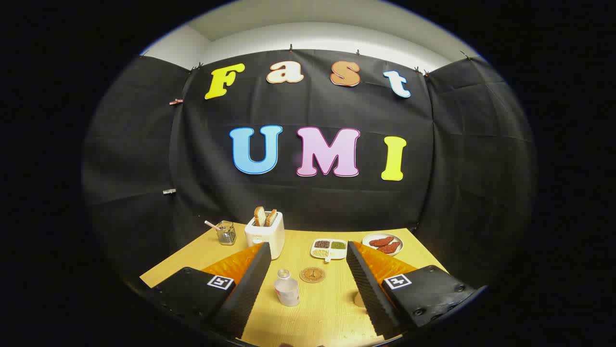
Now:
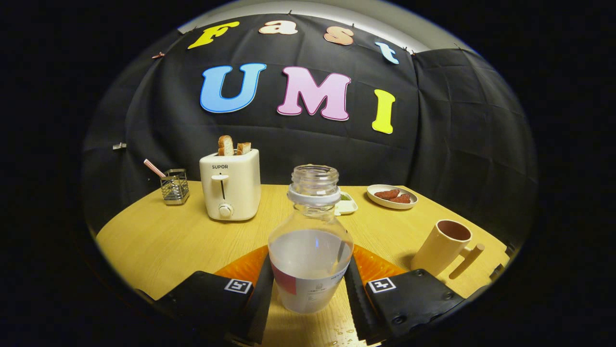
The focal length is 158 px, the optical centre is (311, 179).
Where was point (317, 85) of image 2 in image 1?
[329, 144]
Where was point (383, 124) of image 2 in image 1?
[393, 172]
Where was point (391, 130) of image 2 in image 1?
[401, 176]
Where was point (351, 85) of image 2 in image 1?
[360, 138]
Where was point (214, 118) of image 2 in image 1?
[248, 177]
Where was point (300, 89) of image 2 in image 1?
[314, 151]
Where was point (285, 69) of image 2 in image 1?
[299, 131]
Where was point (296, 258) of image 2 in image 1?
[277, 287]
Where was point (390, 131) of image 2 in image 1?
[399, 178]
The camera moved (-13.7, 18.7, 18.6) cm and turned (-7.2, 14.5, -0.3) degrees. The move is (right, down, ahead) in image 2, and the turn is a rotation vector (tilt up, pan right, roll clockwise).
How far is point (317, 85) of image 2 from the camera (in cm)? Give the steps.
Match in image 1: (329, 144)
Lens distortion: too large to triangulate
Depth ≈ 61.0 cm
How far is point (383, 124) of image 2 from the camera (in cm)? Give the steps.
Match in image 1: (393, 172)
Lens distortion: too large to triangulate
Depth ≈ 77.3 cm
